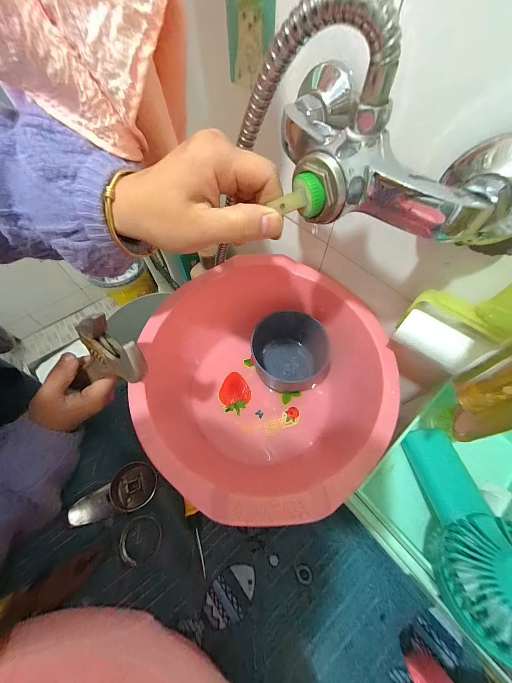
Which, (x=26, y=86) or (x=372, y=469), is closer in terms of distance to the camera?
(x=26, y=86)

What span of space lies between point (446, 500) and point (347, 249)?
0.863ft

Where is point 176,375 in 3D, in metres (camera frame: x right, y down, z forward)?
(-0.110, 0.046, 0.342)

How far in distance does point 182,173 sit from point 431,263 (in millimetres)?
249

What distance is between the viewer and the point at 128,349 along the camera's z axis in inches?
7.75

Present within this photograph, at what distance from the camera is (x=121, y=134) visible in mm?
168

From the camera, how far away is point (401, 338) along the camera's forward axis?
0.241 metres

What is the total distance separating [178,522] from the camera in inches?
11.60

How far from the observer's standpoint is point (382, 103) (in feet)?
0.443

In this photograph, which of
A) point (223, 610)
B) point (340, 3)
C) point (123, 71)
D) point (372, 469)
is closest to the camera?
point (340, 3)

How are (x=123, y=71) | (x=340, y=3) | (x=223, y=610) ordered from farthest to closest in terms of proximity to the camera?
(x=223, y=610)
(x=123, y=71)
(x=340, y=3)

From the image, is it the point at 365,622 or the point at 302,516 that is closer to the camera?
the point at 302,516

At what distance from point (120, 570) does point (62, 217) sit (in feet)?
1.178

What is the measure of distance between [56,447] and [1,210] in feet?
0.761

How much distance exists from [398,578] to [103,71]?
0.495 meters

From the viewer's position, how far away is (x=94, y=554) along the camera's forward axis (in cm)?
27.8

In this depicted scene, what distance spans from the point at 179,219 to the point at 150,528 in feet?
1.104

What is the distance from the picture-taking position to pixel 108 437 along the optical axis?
13.48 inches

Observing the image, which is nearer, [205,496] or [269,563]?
[205,496]

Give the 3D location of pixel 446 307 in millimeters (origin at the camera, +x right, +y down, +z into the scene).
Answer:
(159, -28, 208)

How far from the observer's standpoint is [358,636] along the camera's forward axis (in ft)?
0.837

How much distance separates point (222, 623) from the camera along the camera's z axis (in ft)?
0.836

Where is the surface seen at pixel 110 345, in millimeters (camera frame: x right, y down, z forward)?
(-130, 4, 222)
